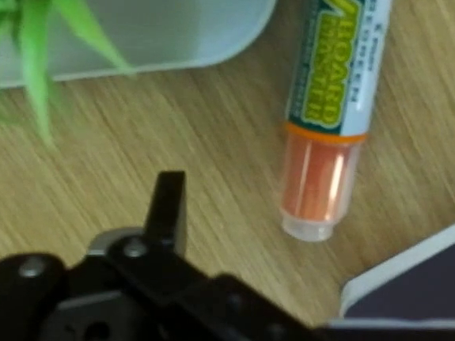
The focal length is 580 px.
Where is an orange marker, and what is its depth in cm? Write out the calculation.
Position in the image: (331, 101)
Edge pixels: (305, 28), (383, 42)
Apparent size = sqrt((383 - 305)**2 + (42 - 28)**2) = 79 px
Real size ~ 1.8 cm
Distance from the camera = focal length * real size / apparent size = 580 * 1.8 / 79 = 13.2 cm
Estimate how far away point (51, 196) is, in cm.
18.1
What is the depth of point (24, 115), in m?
0.173
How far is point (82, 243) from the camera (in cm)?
18.6
